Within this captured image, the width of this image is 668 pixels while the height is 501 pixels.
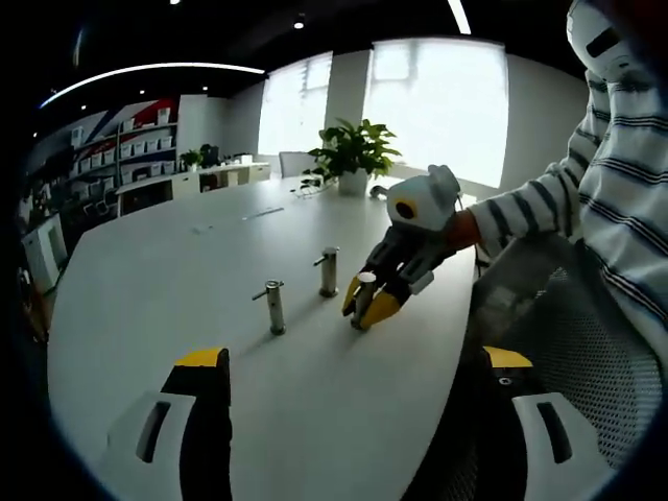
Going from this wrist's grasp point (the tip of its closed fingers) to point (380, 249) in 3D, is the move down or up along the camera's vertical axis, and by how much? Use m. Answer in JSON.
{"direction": "up", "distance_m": 0.066}

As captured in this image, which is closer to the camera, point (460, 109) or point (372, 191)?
point (372, 191)

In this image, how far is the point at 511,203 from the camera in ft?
0.762

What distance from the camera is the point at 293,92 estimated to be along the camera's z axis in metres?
2.990

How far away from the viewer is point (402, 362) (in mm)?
206

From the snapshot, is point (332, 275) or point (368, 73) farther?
point (368, 73)

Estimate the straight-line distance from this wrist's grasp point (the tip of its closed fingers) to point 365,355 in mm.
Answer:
107

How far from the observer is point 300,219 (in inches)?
23.07

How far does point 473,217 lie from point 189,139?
557.9 centimetres

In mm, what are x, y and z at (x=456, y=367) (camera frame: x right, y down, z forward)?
(115, 121, 198)

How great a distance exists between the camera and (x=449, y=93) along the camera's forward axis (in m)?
1.825

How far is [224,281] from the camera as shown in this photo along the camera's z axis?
297 mm

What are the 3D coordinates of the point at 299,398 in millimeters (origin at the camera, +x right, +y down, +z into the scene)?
(-44, 123, 159)

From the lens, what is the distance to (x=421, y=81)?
1.933m

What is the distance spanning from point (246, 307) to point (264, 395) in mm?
128

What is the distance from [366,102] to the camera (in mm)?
2369

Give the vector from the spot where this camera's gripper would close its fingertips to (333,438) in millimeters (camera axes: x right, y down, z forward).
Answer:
(-16, 83, 13)

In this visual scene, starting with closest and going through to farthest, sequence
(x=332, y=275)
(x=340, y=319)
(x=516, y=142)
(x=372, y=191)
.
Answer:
(x=340, y=319) < (x=332, y=275) < (x=372, y=191) < (x=516, y=142)

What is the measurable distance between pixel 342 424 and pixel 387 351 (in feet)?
0.317

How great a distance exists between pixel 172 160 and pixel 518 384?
548.7 cm

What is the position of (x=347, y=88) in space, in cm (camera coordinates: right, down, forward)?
(-4.1, -229.4, 240.1)

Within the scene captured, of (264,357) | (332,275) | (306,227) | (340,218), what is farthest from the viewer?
(340,218)

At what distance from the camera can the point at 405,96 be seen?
6.937 feet

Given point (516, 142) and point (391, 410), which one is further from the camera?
point (516, 142)

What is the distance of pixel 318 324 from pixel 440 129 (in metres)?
2.584

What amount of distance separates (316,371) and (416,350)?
4.35 inches

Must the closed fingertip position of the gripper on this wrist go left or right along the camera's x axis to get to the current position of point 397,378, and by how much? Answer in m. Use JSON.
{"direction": "right", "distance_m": 0.042}
